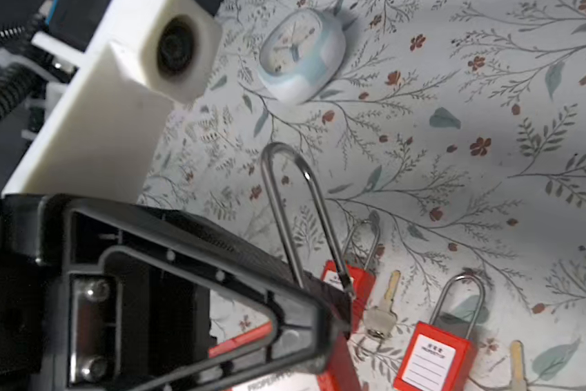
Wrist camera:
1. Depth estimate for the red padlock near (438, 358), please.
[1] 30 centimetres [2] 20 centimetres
[1] 30 centimetres
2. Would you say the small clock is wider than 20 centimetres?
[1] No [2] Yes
[1] No
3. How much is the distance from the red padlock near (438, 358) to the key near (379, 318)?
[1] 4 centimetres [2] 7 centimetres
[2] 7 centimetres
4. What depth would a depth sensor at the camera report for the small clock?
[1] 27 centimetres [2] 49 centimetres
[2] 49 centimetres
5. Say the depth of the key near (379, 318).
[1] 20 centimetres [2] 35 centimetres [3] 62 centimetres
[2] 35 centimetres
